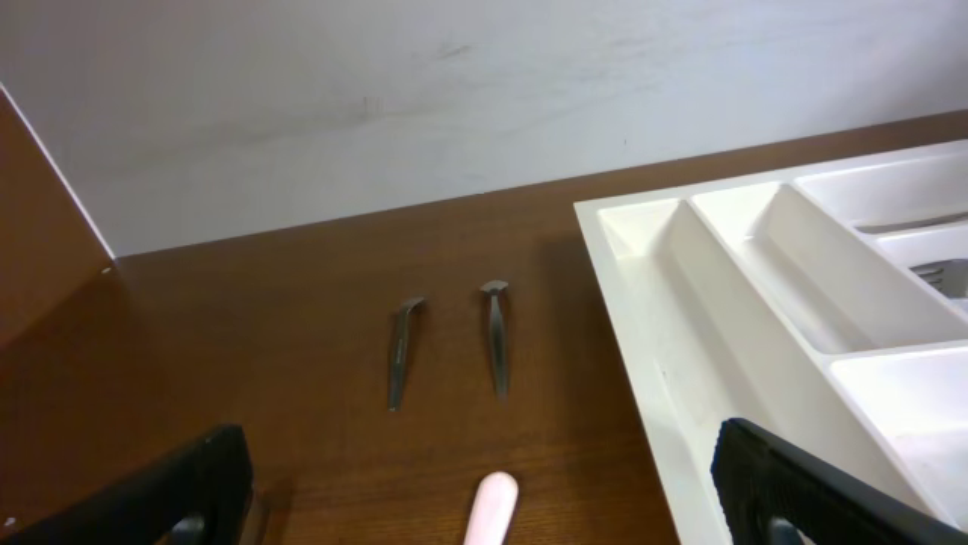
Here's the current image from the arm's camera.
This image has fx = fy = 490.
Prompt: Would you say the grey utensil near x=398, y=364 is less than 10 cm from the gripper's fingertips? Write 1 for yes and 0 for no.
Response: 0

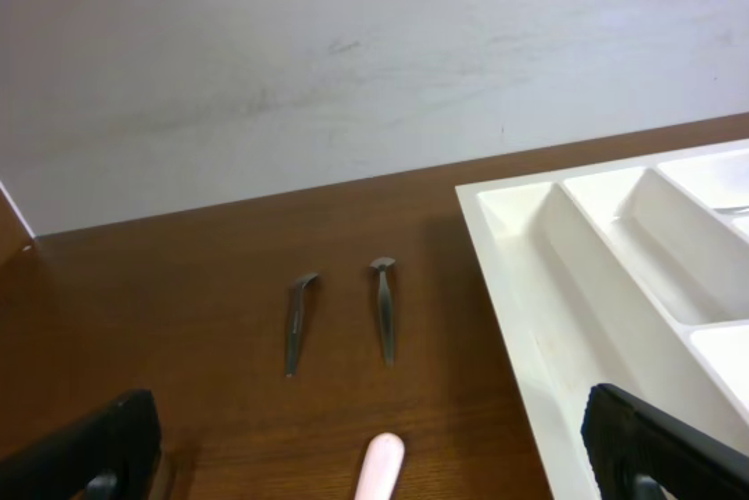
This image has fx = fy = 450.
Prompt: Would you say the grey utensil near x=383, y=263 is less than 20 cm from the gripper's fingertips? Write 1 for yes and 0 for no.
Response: 0

